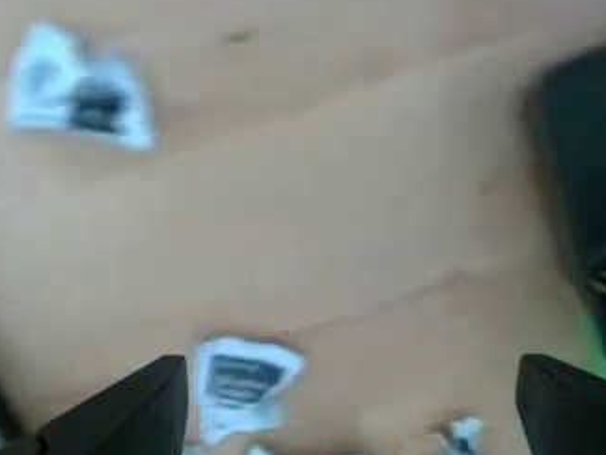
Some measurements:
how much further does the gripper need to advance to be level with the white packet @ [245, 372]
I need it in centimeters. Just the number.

13.2

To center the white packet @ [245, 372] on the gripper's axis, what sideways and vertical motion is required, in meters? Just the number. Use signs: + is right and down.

-0.032, 0.074

